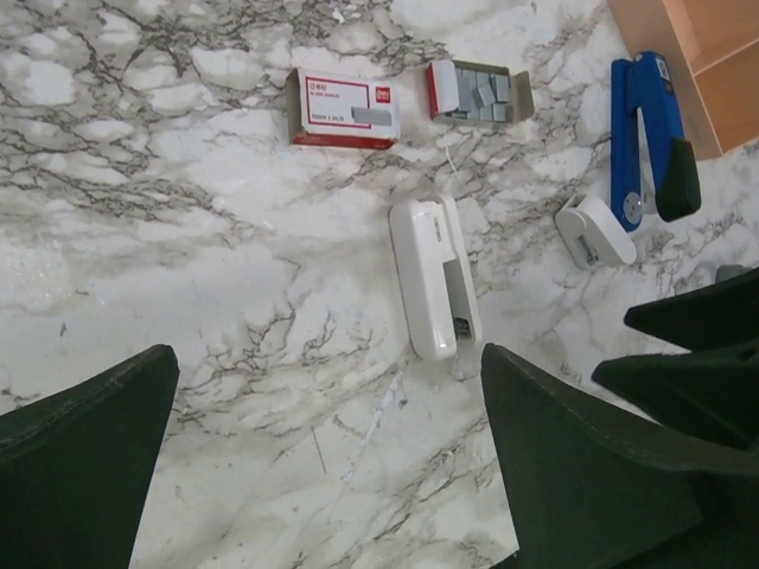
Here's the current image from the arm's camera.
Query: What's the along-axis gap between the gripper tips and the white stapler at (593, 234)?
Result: 20.8 centimetres
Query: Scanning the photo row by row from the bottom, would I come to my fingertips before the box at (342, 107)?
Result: Yes
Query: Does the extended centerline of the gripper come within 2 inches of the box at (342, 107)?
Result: Yes
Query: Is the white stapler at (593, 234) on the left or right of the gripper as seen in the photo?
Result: Right
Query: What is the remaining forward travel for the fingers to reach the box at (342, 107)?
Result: 19.5 centimetres
